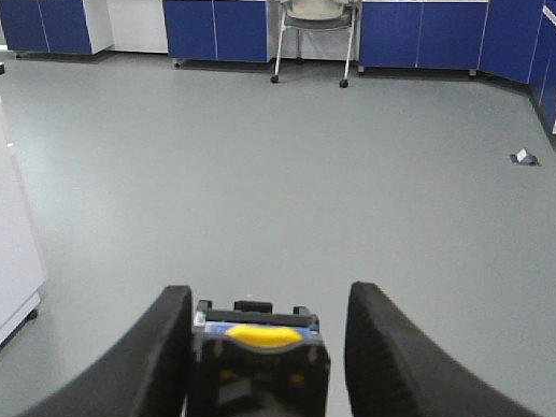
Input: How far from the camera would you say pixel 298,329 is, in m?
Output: 0.11 meters
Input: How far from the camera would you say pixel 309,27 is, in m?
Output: 3.59 meters
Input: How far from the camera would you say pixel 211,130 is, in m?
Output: 2.99 meters
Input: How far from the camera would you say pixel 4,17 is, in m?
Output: 4.24 meters
